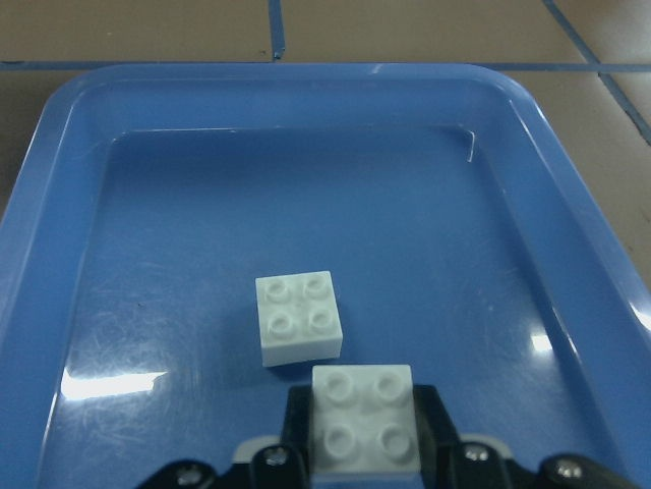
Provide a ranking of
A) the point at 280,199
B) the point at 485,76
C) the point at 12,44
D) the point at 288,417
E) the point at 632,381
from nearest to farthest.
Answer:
the point at 288,417, the point at 632,381, the point at 280,199, the point at 485,76, the point at 12,44

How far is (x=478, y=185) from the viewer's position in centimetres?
26.8

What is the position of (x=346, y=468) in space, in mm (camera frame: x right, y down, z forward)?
(5, 65, 137)

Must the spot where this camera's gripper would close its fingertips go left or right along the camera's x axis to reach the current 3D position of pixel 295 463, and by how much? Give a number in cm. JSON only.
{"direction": "left", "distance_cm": 1.9}

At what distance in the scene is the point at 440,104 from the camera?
289mm

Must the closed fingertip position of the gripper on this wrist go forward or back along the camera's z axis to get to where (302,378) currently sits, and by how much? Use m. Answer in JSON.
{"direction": "forward", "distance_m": 0.033}

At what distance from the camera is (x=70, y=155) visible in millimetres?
232

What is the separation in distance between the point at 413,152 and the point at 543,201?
0.258 ft

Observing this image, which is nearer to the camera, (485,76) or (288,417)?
(288,417)

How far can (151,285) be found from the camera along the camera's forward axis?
0.705 feet

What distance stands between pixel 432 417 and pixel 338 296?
0.09m

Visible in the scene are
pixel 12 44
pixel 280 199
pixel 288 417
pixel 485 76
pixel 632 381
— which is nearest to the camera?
pixel 288 417

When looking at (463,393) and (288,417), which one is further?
(463,393)

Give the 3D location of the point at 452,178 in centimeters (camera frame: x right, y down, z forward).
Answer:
(7.1, -3.7, 27.0)

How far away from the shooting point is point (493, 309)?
0.22 m

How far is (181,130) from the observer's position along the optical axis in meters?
0.28

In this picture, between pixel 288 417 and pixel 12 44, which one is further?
pixel 12 44

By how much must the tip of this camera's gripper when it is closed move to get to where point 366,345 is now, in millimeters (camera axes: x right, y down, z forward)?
(5, -14, 44)

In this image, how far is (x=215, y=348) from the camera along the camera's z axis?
199 millimetres

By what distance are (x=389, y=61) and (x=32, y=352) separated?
0.28 meters

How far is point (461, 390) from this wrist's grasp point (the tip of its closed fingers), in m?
0.06

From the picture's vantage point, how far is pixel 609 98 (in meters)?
0.33

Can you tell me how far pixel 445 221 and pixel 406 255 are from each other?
3.3 cm

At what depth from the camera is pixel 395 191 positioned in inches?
10.29

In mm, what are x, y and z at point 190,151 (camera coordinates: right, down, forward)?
(-78, -53, 269)

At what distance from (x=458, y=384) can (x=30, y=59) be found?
33.3cm
